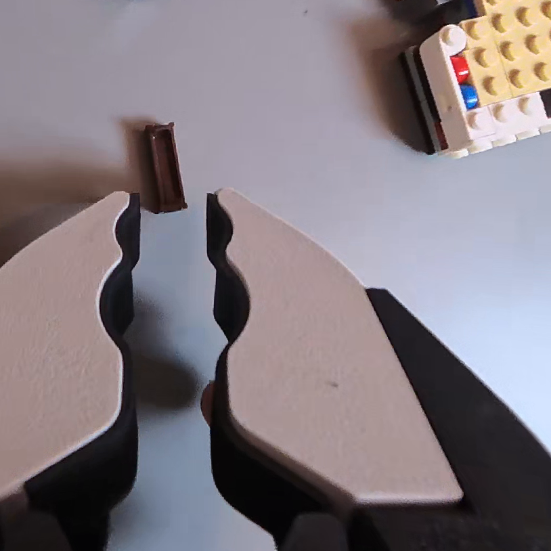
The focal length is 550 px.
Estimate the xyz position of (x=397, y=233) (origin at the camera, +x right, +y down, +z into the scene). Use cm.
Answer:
(3.4, -1.3, 17.3)

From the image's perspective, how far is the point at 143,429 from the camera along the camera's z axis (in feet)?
0.490

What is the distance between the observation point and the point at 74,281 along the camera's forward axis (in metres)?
0.092

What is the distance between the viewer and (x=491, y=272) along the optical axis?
182mm

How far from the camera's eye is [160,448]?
0.495 ft

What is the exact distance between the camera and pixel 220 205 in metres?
0.117

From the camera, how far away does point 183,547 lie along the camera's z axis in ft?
0.503

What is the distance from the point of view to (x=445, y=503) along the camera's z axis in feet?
0.229

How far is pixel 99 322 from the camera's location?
85mm

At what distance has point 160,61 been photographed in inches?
5.86
